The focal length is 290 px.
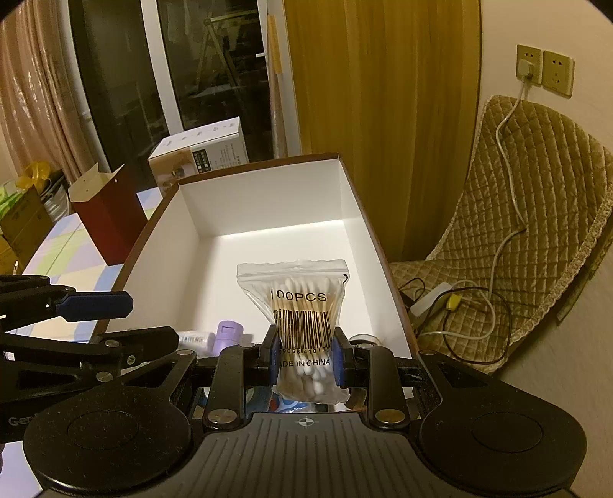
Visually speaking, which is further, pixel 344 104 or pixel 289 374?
pixel 344 104

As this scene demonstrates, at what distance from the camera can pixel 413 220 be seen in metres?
0.858

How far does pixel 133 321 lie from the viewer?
24.6 cm

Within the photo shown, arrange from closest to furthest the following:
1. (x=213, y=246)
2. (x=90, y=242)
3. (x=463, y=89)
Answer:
(x=213, y=246) → (x=90, y=242) → (x=463, y=89)

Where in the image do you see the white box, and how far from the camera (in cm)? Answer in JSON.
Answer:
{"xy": [161, 245], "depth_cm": 32.7}

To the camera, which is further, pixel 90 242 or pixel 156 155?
pixel 90 242

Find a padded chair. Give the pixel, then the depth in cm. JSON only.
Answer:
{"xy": [536, 214], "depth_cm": 43.4}

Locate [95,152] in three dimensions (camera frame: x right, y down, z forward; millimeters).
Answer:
(-1367, -727, 1382)

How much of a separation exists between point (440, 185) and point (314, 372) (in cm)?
82.5

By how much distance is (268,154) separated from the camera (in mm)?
1843

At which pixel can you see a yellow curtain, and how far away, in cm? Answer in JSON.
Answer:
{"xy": [383, 95], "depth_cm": 58.3}

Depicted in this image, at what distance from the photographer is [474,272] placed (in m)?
0.673

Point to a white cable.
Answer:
[509,170]

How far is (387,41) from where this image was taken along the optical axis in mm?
487

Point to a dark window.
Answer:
(127, 77)

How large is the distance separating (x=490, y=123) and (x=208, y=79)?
5.308ft

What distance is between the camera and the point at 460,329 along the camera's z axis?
64.0 cm

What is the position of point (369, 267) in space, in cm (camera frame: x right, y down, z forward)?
(6.2, 0.4, 27.6)

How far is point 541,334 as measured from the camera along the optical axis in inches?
20.39

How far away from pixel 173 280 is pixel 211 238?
0.425 feet

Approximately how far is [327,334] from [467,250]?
71.3cm

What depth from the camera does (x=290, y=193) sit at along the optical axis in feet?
1.364
